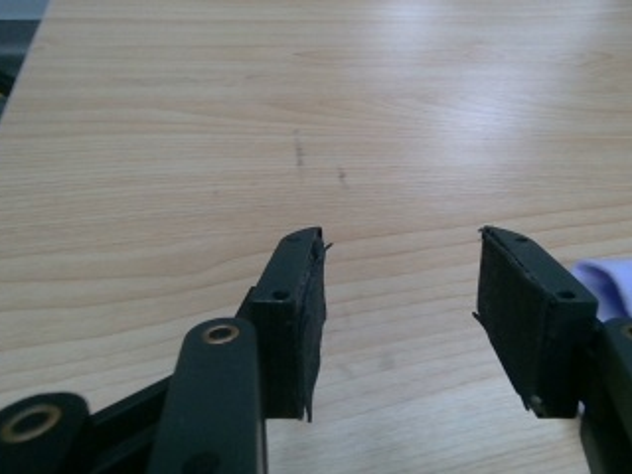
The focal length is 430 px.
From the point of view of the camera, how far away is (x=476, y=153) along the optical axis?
24.2 cm

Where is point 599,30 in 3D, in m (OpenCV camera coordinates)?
(0.246, -0.180, 0.349)

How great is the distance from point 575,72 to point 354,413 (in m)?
0.302

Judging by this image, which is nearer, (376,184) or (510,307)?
(510,307)

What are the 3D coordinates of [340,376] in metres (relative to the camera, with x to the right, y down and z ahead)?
(0.010, 0.052, 0.161)

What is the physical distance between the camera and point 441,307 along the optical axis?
180 millimetres

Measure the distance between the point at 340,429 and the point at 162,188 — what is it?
0.138 metres

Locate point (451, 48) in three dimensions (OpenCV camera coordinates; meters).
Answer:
(0.102, -0.142, 0.312)

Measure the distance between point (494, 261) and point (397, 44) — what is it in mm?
264

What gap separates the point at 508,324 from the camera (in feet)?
0.277

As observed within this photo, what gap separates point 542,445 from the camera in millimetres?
147

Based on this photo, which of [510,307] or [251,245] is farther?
[251,245]

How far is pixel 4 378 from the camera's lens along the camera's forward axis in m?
0.158

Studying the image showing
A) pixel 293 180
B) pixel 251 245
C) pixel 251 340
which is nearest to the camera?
pixel 251 340

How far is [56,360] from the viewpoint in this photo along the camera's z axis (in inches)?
6.39

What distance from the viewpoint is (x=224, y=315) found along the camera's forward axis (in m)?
0.175

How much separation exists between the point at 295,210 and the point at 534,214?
0.408 ft

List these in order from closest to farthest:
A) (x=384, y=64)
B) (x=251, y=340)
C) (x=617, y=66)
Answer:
(x=251, y=340)
(x=384, y=64)
(x=617, y=66)

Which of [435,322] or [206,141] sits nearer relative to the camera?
[435,322]

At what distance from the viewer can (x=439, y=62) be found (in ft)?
0.980

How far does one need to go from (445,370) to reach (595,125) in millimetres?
211

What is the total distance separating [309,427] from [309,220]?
93 mm

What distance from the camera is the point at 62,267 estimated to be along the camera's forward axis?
7.30 inches
